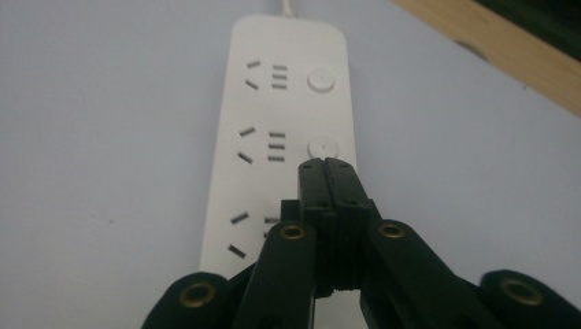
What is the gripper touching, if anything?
Possibly a button on the power strip

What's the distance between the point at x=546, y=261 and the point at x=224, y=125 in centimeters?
19.6 centimeters

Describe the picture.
A black robot gripper reaches over a white power strip with sockets and round buttons on a pale surface.

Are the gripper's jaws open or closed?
The gripper's jaws are closed.

